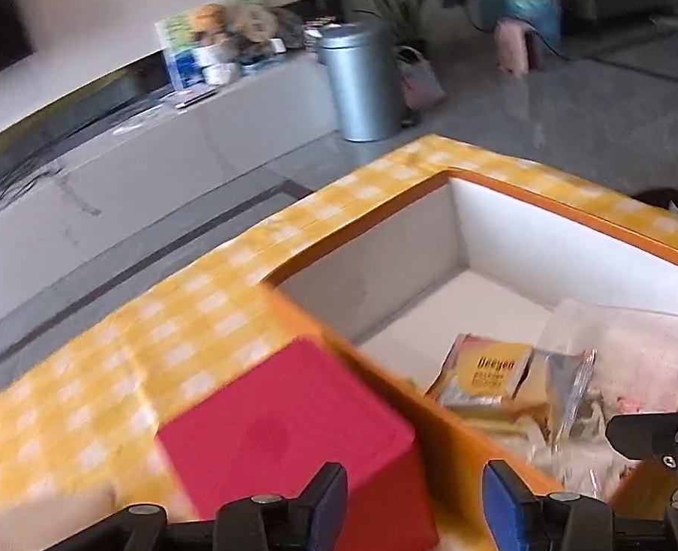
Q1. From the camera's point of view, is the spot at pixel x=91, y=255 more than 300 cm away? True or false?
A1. false

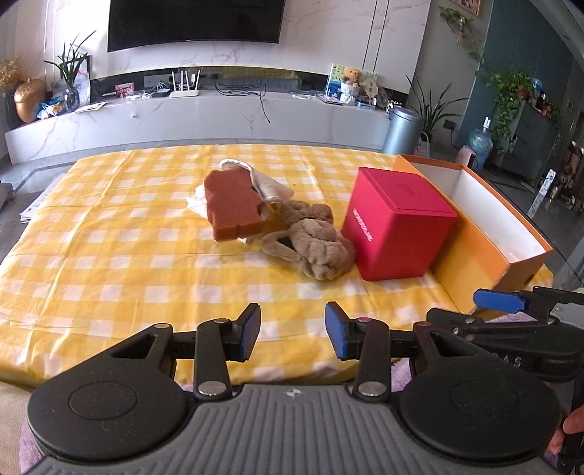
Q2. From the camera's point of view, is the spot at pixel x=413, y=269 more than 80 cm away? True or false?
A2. false

